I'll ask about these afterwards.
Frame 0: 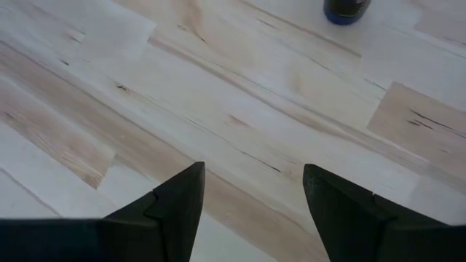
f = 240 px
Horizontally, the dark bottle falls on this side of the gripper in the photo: right
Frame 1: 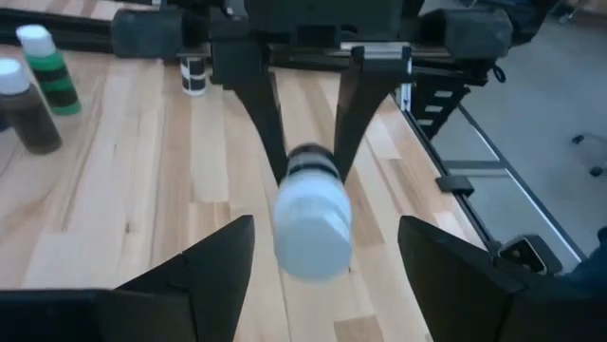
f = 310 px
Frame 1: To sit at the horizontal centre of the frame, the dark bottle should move right.
